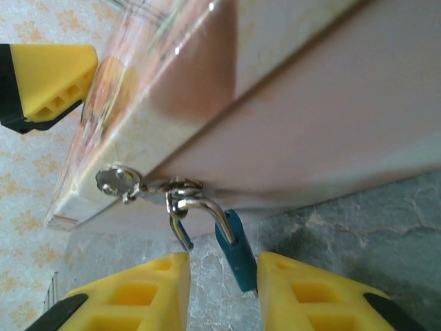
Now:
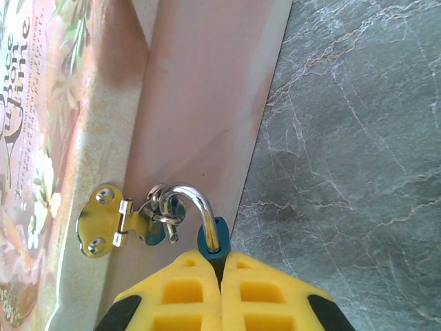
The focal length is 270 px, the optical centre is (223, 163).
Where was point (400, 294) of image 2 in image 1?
out of view
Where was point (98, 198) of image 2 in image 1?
moved
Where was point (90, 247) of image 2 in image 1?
moved
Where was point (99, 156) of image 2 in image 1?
moved
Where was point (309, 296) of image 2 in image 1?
on the gripper
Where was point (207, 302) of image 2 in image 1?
on the gripper
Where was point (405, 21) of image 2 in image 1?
out of view
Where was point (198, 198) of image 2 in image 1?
moved
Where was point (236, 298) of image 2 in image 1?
on the gripper
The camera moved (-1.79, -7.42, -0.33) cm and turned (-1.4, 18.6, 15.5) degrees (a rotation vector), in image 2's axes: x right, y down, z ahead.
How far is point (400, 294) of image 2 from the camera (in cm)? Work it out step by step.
Match in image 1: out of view, so can't triangulate
Depth ~ 9.5 cm
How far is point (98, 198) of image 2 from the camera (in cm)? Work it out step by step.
Match in image 1: it moved, so can't triangulate
Depth ~ 7.8 cm
